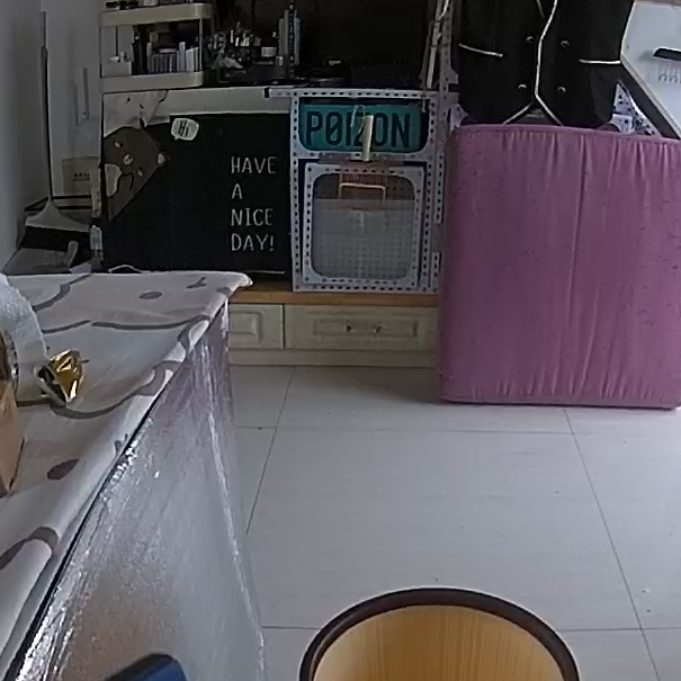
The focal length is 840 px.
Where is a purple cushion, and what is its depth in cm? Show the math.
Pixel: (581, 239)
Edges: (571, 404), (586, 131)
Span in pixels = √((586 - 571)² + (404 - 131)²) = 273 px
Real span ≈ 76.1 cm
Distance = focal length × real span / span in pixels = 840 × 76.1 / 273 = 234.2 cm
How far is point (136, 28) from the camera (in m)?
2.14
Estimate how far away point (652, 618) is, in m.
1.63
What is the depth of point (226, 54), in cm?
220.6
